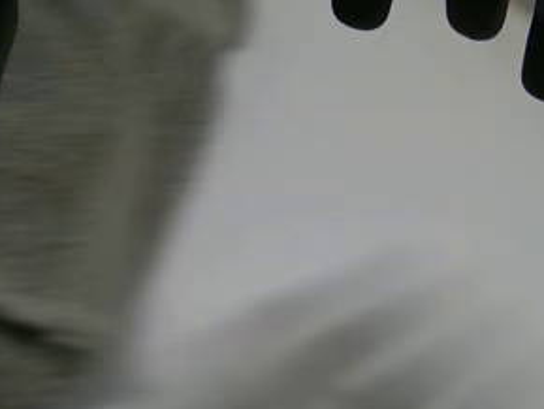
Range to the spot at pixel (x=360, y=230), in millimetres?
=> Approximately 319 mm.
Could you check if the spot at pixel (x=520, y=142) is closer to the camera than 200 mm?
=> no
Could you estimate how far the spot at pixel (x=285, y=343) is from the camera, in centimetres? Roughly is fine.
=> I'd estimate 25 cm.
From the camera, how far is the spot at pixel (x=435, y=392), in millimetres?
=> It's roughly 257 mm from the lens.
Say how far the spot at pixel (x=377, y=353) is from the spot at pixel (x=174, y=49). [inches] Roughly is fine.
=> They're about 8 in apart.
